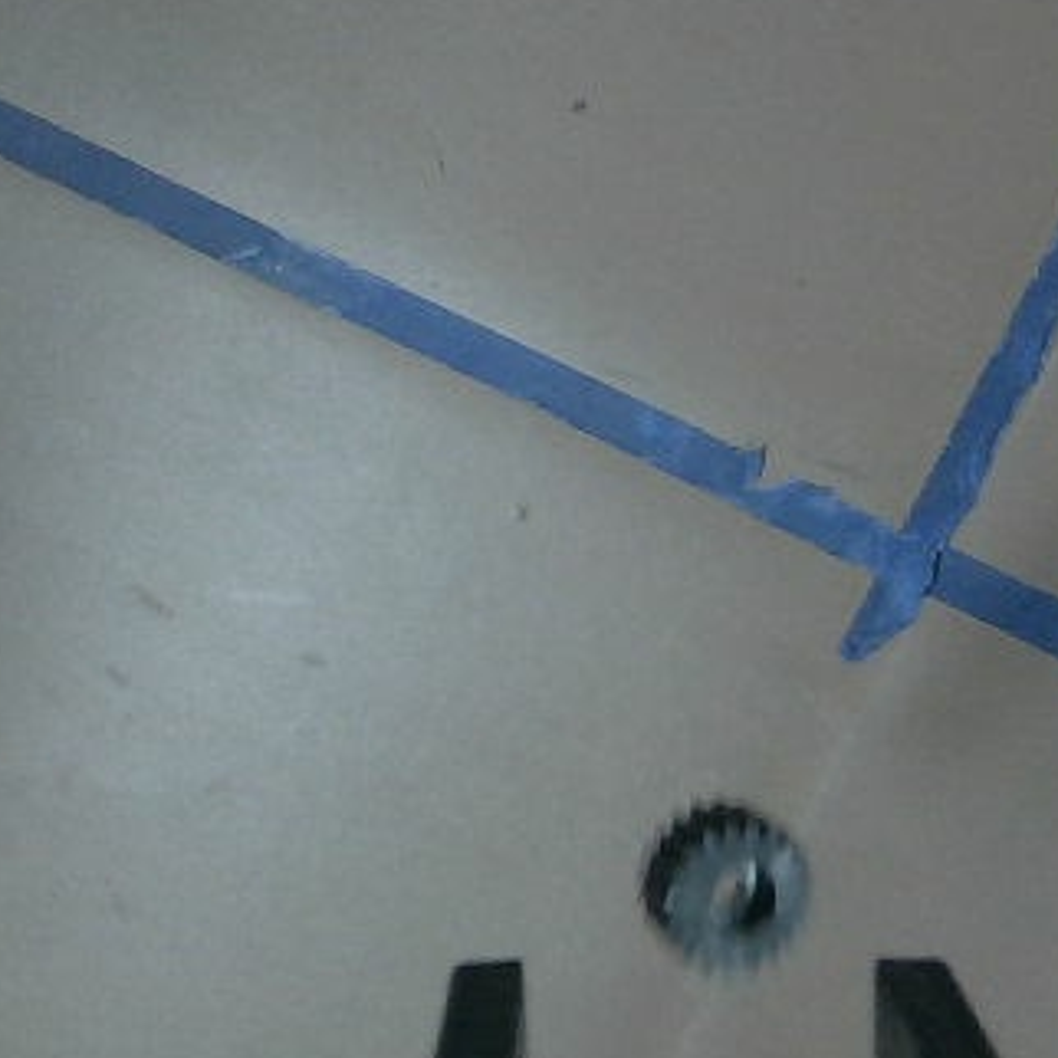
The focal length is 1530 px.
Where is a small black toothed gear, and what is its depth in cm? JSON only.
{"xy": [727, 882], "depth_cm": 29.9}
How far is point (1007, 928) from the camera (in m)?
0.293
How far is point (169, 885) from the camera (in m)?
0.315
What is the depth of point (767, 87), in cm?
27.9
